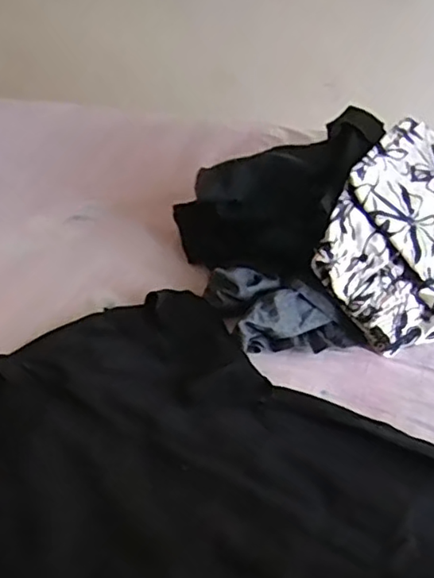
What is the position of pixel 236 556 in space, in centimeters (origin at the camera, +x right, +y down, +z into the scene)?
(1.6, 24.1, 50.2)

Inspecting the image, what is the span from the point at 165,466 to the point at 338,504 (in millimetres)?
174

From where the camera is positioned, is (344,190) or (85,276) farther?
(85,276)

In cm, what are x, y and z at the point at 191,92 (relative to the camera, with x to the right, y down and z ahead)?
(-7.2, -60.9, 203.4)

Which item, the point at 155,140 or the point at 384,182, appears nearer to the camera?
the point at 384,182

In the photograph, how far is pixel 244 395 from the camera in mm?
613

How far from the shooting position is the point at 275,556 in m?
0.50

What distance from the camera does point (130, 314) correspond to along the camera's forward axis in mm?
721

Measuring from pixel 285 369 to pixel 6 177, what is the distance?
63.8 cm

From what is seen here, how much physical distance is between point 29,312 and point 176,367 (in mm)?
232

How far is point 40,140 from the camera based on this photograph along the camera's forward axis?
1118 millimetres

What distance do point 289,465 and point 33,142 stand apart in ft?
2.61

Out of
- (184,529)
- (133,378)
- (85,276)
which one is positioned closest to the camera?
(184,529)

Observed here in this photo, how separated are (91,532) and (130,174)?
58.7 centimetres

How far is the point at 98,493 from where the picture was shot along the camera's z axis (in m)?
0.56

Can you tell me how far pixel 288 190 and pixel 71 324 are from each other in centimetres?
30.6

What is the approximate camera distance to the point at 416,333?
664mm

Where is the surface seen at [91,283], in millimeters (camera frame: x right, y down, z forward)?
(-166, -3, 826)

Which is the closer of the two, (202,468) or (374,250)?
(202,468)

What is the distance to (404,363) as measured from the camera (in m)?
0.65

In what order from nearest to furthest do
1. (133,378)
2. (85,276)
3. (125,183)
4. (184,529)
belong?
(184,529), (133,378), (85,276), (125,183)

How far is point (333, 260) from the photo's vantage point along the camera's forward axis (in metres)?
0.66

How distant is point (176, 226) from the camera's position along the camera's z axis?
0.85m
